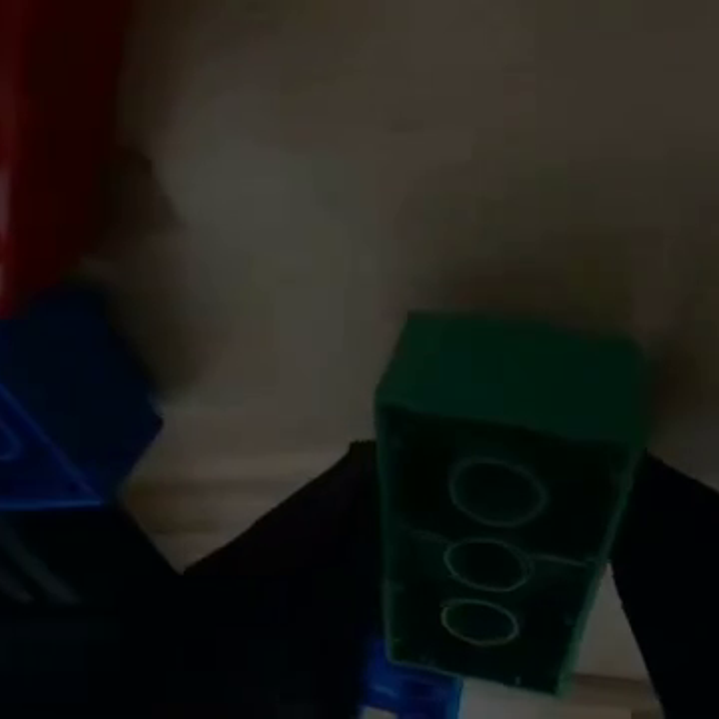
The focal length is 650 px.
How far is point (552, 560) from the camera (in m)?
0.091
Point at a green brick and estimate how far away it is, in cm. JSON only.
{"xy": [512, 416], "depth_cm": 7.7}
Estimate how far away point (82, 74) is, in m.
0.072
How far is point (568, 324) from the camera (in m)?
0.089
